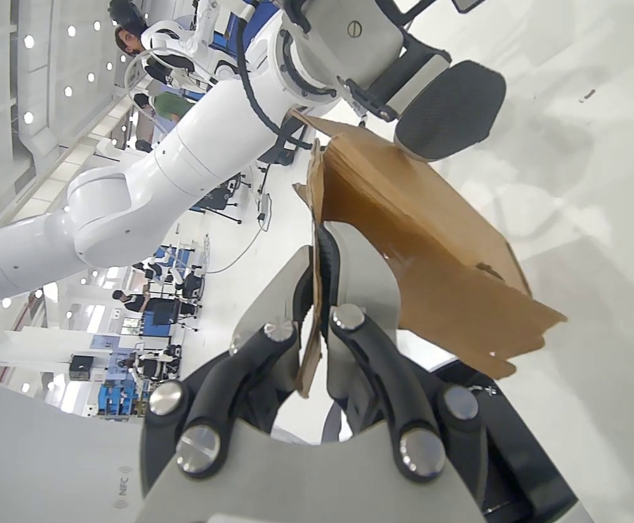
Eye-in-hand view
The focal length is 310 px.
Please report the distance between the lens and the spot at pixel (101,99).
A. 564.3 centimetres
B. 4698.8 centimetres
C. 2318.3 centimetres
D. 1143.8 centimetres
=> A
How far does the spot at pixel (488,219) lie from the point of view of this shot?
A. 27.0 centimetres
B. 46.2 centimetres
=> A
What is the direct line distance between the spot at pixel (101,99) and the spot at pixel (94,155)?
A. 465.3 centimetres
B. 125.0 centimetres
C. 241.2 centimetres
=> B
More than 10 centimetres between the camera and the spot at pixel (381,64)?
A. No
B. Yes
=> B
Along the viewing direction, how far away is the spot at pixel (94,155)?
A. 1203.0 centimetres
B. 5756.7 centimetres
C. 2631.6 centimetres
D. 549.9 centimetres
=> D
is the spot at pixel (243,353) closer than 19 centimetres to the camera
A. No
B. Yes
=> B
